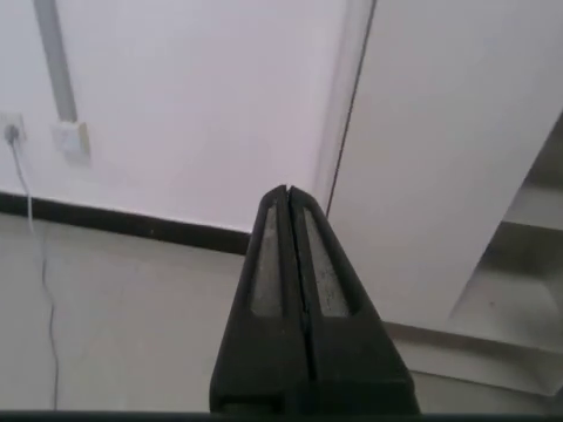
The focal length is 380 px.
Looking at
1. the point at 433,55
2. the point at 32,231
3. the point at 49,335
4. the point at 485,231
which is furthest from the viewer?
the point at 32,231

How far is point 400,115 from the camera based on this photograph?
43.0 cm

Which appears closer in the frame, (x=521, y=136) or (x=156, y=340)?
(x=521, y=136)

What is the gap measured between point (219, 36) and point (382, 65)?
335 millimetres

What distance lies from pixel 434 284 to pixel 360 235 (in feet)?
0.470

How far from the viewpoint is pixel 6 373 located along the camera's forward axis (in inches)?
23.29

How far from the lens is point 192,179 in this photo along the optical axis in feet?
2.517

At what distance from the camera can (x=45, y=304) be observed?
0.694 m

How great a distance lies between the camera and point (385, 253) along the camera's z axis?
538 mm

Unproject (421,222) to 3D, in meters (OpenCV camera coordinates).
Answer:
(0.180, 0.014, 0.505)

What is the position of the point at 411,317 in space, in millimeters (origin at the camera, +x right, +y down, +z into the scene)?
(202, 166, 609)

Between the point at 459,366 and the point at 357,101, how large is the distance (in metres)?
0.533

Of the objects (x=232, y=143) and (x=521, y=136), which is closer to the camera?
(x=521, y=136)

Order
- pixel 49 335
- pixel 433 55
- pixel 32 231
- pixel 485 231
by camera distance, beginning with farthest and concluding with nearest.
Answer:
1. pixel 32 231
2. pixel 49 335
3. pixel 485 231
4. pixel 433 55

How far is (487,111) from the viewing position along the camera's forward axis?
0.423 metres

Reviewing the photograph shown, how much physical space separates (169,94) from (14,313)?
0.499m

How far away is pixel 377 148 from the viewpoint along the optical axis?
1.482ft

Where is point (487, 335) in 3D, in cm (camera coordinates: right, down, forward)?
(32.1, 19.6, 61.3)

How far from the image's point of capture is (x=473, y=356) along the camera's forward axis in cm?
70.2

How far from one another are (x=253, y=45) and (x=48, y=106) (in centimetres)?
41.8

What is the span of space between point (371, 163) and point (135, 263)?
0.548 meters

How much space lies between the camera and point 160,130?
0.717m

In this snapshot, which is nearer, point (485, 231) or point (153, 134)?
point (485, 231)
